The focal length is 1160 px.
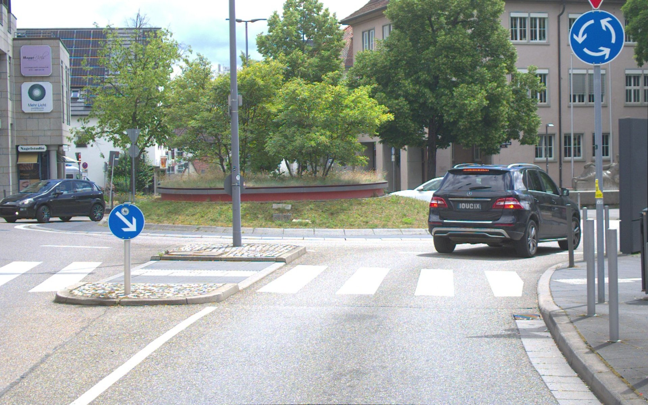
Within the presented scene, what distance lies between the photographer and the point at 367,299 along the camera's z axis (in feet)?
46.4

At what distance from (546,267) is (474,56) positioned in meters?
37.1

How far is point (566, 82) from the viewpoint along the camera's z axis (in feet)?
222

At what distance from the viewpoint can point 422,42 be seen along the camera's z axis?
5719 centimetres

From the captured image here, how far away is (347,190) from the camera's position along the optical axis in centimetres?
3224

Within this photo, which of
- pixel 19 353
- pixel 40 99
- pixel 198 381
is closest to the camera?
pixel 198 381

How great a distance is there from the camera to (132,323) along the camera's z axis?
11.7m

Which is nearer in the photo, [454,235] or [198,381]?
[198,381]

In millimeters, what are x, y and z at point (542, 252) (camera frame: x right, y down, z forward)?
(4161, 1012, 21824)

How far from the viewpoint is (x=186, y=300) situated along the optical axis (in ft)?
42.5

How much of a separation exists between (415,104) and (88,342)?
148ft

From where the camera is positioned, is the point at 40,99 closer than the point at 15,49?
No

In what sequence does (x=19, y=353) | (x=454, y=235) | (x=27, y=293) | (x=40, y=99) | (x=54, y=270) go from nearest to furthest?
(x=19, y=353)
(x=27, y=293)
(x=54, y=270)
(x=454, y=235)
(x=40, y=99)

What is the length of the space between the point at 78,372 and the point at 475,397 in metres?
3.09

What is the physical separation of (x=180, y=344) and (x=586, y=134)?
6084 centimetres

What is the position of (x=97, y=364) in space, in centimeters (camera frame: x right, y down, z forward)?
(-182, 135, 942)

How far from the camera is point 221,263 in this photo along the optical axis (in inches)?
742

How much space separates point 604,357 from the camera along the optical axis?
9.04 metres

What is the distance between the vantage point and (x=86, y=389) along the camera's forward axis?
326 inches

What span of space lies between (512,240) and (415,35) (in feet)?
124

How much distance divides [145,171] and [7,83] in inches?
355

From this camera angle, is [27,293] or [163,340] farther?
[27,293]

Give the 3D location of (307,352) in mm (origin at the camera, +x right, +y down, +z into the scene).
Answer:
(-121, 1327, 9997)
